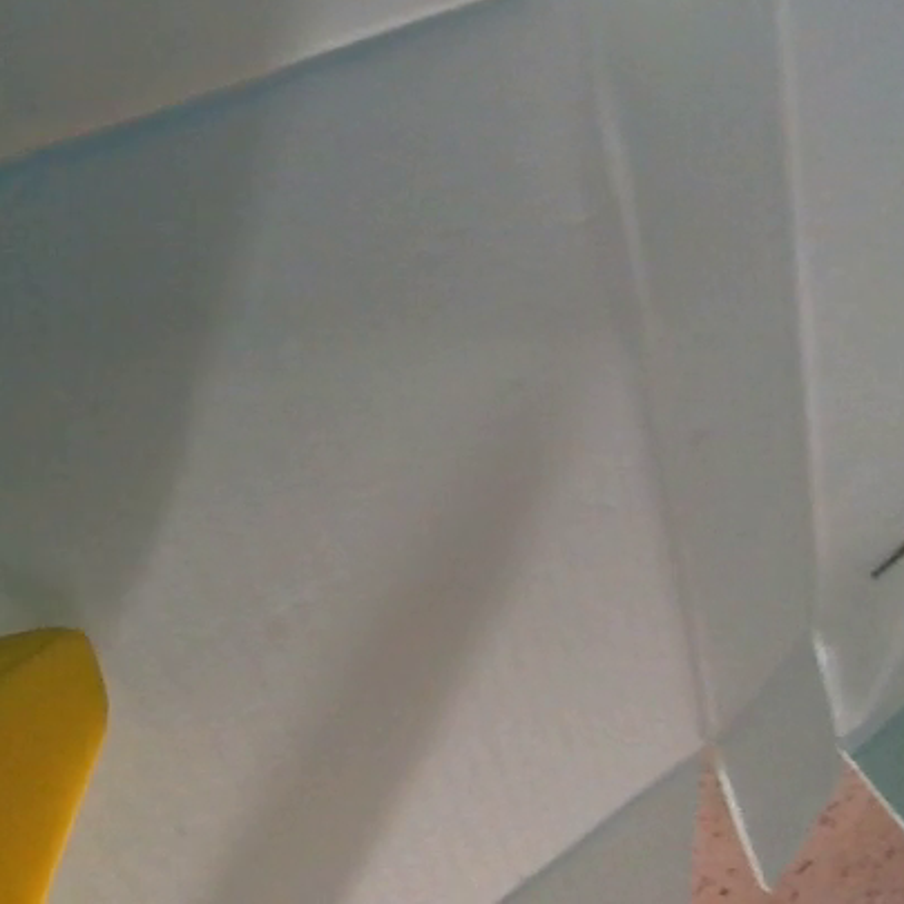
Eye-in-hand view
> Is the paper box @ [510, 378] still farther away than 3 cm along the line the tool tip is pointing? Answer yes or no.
yes
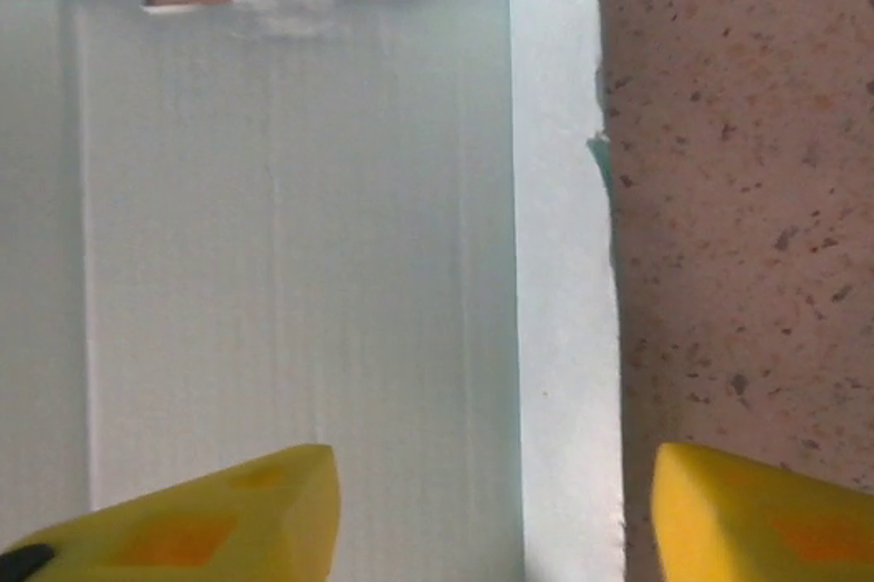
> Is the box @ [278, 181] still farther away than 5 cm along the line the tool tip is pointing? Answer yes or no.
yes
